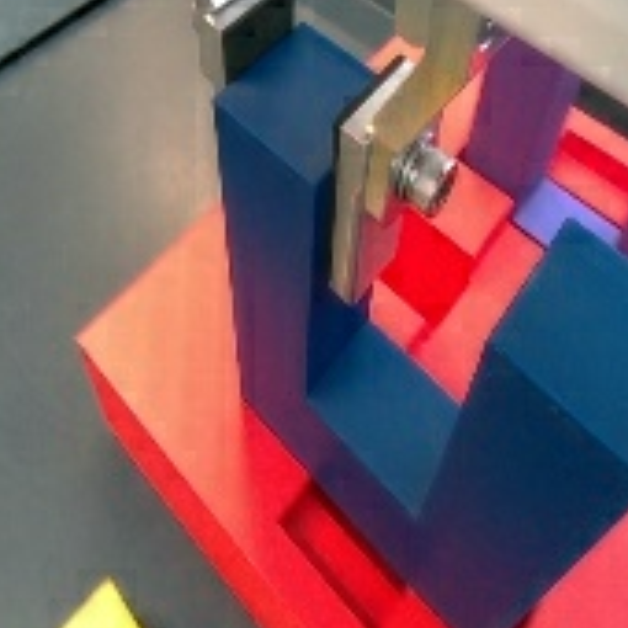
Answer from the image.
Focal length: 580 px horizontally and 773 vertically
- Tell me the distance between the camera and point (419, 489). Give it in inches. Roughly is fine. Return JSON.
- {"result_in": 7}
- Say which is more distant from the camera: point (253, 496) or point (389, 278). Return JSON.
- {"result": "point (389, 278)"}
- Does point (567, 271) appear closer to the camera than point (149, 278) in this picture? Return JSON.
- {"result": true}
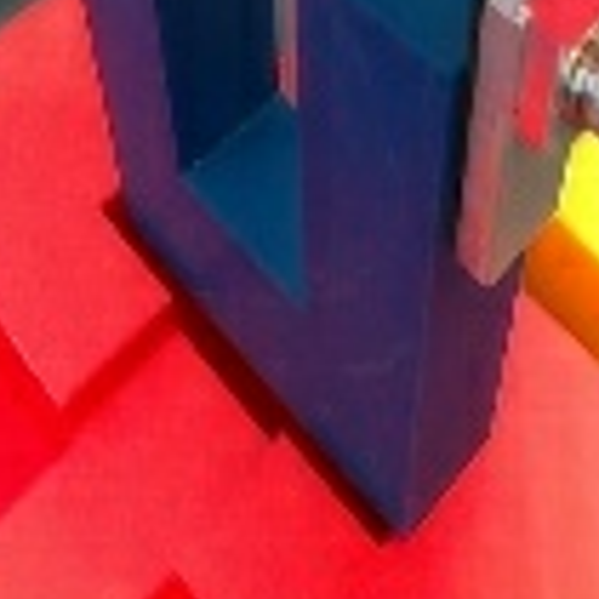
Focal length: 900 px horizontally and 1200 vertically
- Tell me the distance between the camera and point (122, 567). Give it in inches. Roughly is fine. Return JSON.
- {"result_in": 8}
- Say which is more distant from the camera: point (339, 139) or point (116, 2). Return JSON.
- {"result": "point (116, 2)"}
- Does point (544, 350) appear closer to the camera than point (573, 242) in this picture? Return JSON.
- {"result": true}
